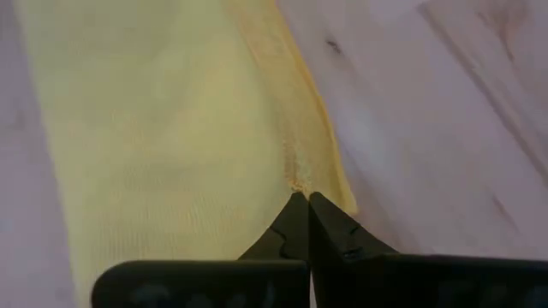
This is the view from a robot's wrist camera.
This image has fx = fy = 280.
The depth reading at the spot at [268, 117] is 15 centimetres.
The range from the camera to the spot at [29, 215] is 16 centimetres.
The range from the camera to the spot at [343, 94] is 15 centimetres.
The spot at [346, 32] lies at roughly 16 centimetres from the camera.
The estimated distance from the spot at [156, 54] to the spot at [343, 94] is 11 centimetres.
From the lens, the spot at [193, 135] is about 15 centimetres away.
